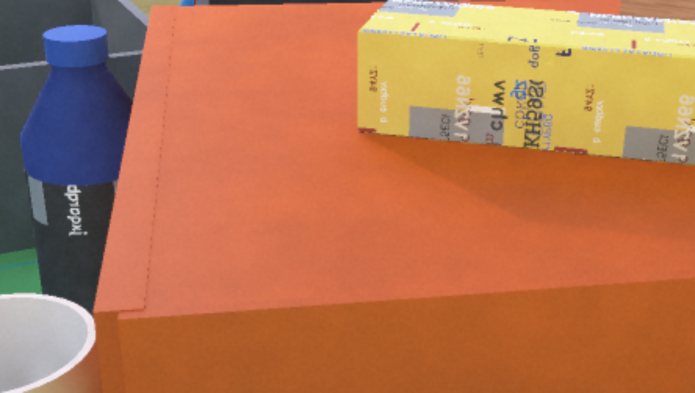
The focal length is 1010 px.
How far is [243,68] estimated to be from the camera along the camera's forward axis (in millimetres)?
435

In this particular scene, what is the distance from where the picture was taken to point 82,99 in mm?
503

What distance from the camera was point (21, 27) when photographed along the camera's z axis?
0.857 m

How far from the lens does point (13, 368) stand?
0.415 metres

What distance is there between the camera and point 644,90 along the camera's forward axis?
331mm

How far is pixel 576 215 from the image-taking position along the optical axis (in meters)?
0.302
